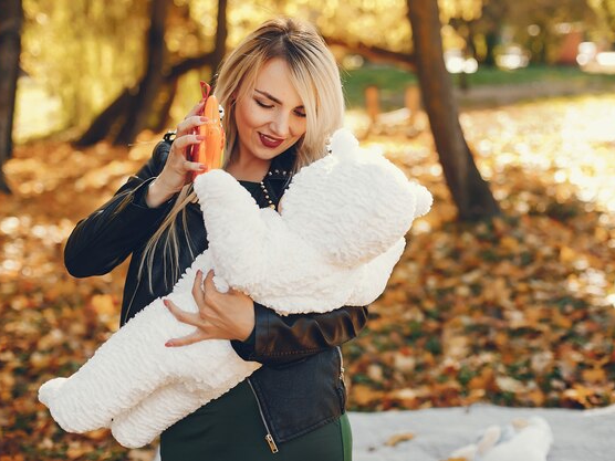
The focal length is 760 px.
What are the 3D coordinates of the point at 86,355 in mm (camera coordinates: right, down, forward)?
(-1492, 845, 5190)

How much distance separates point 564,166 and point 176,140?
8.97m

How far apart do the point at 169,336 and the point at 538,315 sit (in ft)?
13.9

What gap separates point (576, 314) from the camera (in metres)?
5.46

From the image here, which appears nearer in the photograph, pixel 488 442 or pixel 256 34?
pixel 256 34

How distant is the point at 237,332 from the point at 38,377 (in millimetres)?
3569

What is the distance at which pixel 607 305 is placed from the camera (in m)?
5.49

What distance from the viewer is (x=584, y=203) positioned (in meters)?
7.96

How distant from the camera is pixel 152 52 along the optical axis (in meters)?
12.8

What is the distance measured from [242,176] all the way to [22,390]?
315 cm

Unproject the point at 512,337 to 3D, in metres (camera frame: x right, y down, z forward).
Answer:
(1.44, 0.75, 5.35)

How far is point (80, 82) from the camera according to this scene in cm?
1318

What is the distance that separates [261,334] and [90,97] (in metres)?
12.6

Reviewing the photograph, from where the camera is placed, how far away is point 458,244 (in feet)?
23.0

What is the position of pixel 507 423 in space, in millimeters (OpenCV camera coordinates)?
(1001, 970, 3823)

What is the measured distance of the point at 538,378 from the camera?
4.73 meters

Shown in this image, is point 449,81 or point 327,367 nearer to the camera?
point 327,367

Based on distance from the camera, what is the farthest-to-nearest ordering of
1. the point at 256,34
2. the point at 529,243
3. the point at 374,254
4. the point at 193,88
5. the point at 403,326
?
the point at 193,88, the point at 529,243, the point at 403,326, the point at 256,34, the point at 374,254

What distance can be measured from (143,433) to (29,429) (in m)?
2.76

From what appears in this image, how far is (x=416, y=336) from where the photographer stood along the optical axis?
5.57 m

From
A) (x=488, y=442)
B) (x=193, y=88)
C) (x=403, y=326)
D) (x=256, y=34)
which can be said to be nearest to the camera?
(x=256, y=34)

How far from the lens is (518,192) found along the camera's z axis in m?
8.53
